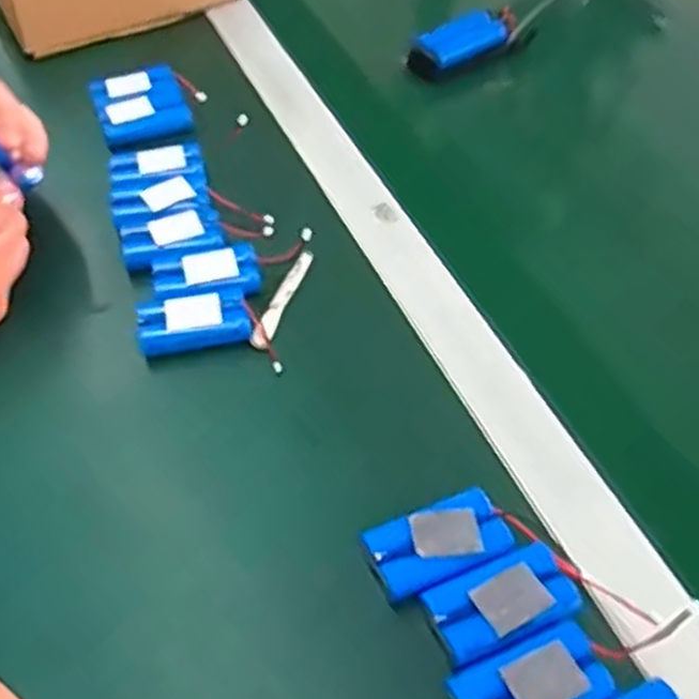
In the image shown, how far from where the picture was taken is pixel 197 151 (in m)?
0.58

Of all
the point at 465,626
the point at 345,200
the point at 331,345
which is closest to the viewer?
the point at 465,626

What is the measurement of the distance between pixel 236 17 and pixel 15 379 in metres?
0.42

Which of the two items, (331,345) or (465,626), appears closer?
(465,626)

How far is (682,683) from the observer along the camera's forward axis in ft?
1.20

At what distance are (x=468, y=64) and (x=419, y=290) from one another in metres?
0.25

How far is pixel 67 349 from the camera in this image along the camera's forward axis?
498 millimetres

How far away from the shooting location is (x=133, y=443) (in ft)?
1.60

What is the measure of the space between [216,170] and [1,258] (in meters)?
0.17

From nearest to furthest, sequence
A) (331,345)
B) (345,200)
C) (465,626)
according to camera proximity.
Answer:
(465,626) < (331,345) < (345,200)

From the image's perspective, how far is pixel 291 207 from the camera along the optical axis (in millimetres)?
563

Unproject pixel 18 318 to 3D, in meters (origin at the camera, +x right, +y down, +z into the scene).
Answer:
(-0.211, -0.020, 0.507)

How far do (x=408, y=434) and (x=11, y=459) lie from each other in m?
0.25

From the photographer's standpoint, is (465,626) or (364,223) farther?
(364,223)

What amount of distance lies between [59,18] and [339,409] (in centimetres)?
41.9

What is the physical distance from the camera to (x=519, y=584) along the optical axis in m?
0.38

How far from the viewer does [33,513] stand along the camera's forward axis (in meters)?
0.47

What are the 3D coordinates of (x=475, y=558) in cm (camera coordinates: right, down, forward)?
(5.8, 9.9, 39.6)

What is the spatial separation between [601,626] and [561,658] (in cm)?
3.0

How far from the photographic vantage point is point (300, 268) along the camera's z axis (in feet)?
1.76

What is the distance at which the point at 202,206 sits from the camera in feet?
1.80

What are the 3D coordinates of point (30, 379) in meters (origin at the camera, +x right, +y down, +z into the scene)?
(-0.195, 0.018, 0.488)
